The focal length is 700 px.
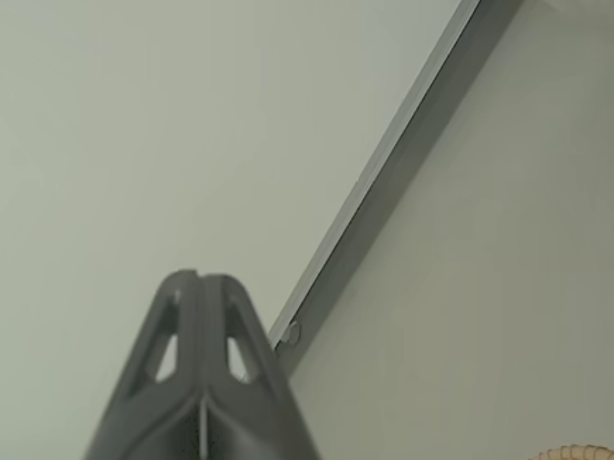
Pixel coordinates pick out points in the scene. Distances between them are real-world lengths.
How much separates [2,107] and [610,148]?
58.7 cm

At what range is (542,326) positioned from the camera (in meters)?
0.674

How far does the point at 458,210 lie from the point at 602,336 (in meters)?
0.236

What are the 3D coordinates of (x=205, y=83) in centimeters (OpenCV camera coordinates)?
(-10.9, -15.7, 74.1)

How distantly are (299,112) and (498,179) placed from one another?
8.70 inches

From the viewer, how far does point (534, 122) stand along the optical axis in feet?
2.480

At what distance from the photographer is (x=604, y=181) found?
660 mm

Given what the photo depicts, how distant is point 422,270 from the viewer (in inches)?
33.04

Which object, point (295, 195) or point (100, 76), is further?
point (295, 195)

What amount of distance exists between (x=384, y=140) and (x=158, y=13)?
0.986 ft

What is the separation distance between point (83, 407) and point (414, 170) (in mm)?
542

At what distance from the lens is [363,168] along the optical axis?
0.846 metres

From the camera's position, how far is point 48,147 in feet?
2.383

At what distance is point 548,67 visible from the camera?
761 millimetres

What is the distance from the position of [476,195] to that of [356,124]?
0.151m

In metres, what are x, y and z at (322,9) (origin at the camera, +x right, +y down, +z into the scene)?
(0.015, -0.229, 0.735)

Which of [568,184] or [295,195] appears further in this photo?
[295,195]

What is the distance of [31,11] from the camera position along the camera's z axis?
0.653 meters

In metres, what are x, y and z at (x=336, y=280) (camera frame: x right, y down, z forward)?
(0.039, 0.071, 0.987)

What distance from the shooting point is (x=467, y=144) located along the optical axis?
0.836 meters
